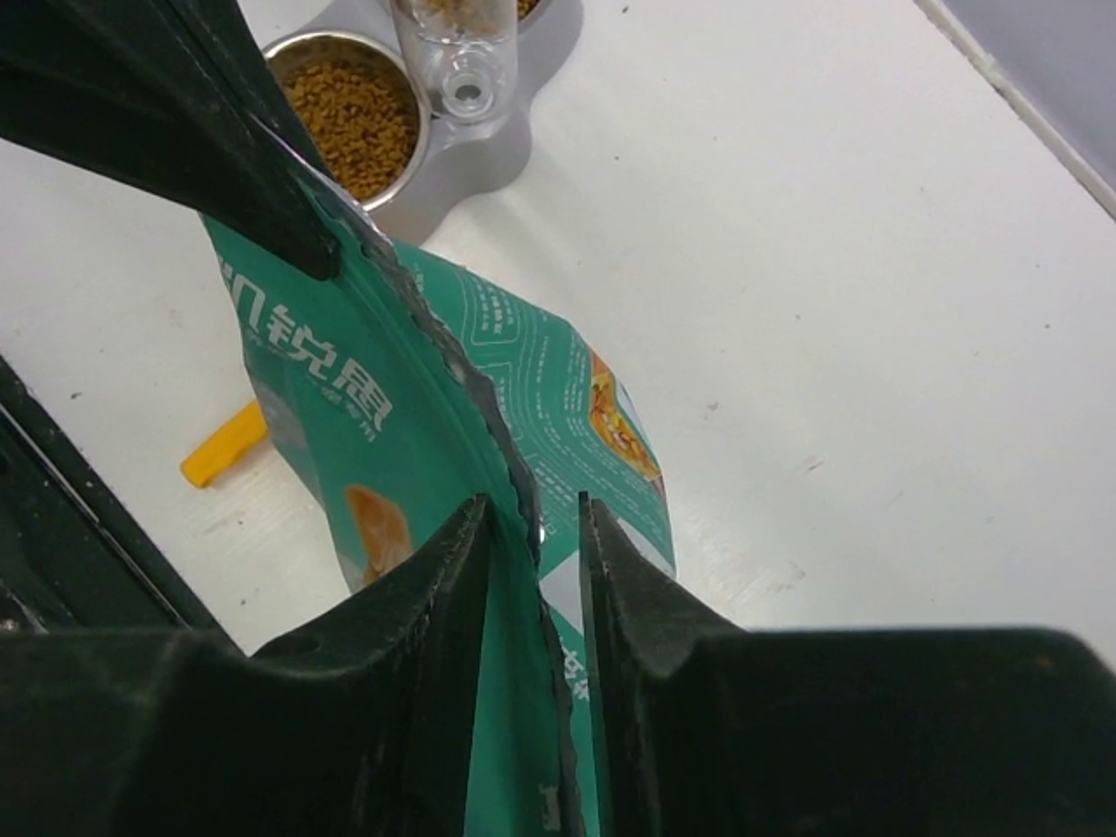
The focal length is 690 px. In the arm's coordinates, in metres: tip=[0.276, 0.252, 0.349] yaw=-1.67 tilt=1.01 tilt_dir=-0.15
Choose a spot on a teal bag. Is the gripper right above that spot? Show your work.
Teal bag: pixel (421, 391)
Spot straight below the gripper: (534, 512)
Offset right in the image ≈ -0.026 m
Offset up in the image ≈ 0.028 m
Image right, in the arm's axes = (cos(yaw), sin(yaw)) = (cos(-1.67), sin(-1.67)) = (-0.099, -0.995)
Image up, in the arm's axes = (-sin(yaw), cos(yaw)) = (0.995, -0.099)
Move = offset right × image right + offset up × image up = -0.026 × (-0.099, -0.995) + 0.028 × (0.995, -0.099) = (0.030, 0.023) m
New position = tip + move = (0.276, 0.252) + (0.030, 0.023) = (0.306, 0.275) m
Length of the move = √(0.030² + 0.023²) = 0.038 m
Lined up (within 0.02 m)? 0.038 ≥ 0.02, so no
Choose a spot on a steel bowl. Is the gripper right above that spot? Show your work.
Steel bowl: pixel (297, 51)
Spot straight below the gripper: (534, 512)
Offset right in the image ≈ -0.148 m
Offset up in the image ≈ 0.308 m
Image right, in the arm's axes = (cos(yaw), sin(yaw)) = (cos(-1.67), sin(-1.67)) = (-0.099, -0.995)
Image up, in the arm's axes = (-sin(yaw), cos(yaw)) = (0.995, -0.099)
Move = offset right × image right + offset up × image up = -0.148 × (-0.099, -0.995) + 0.308 × (0.995, -0.099) = (0.321, 0.117) m
New position = tip + move = (0.276, 0.252) + (0.321, 0.117) = (0.597, 0.369) m
Length of the move = √(0.321² + 0.117²) = 0.342 m
Lined up (within 0.02 m)? 0.342 ≥ 0.02, so no
